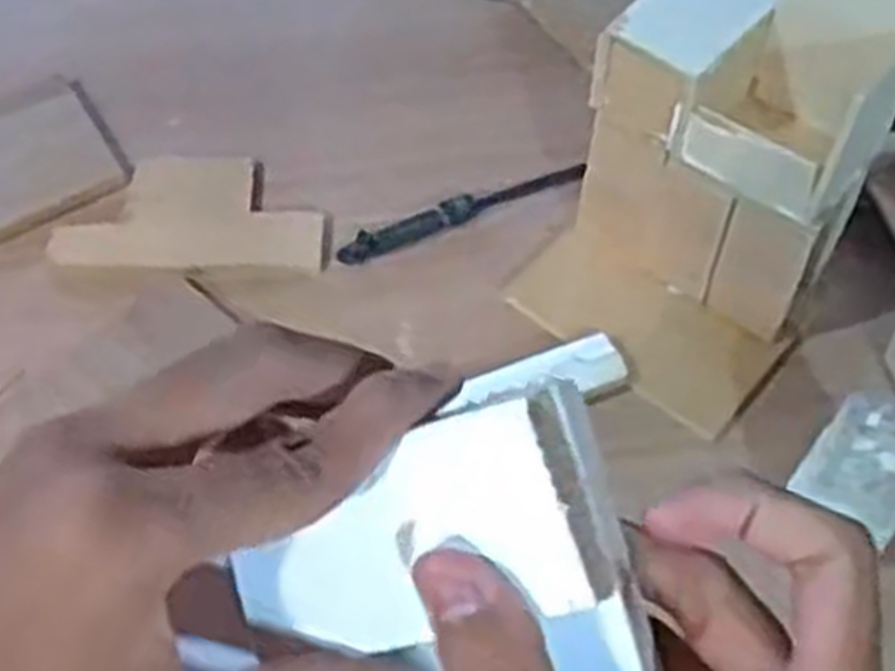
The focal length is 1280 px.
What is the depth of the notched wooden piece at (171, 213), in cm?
98.3
